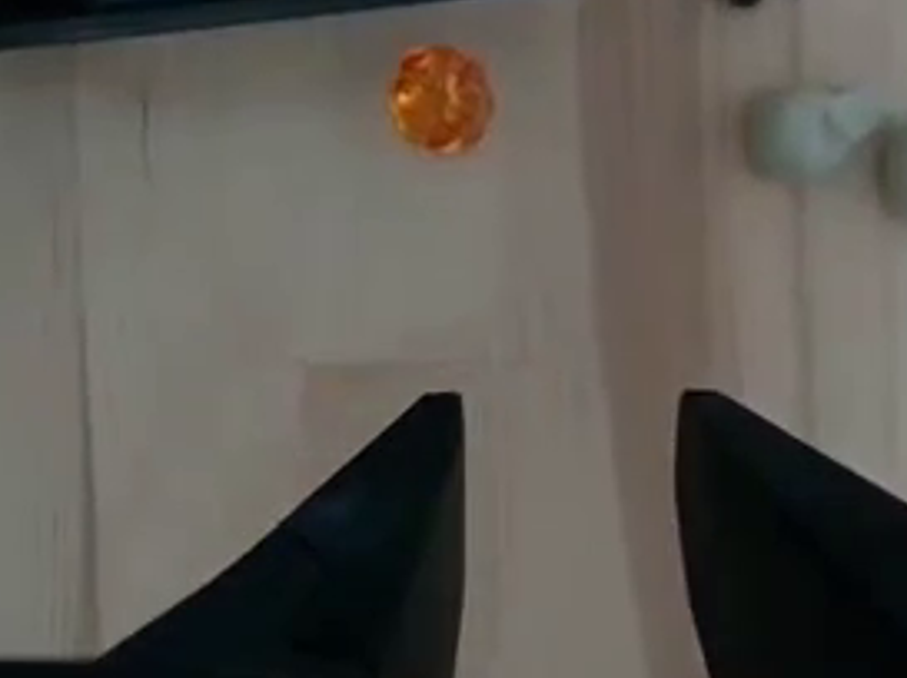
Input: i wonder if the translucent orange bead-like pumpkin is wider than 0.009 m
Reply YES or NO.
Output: YES
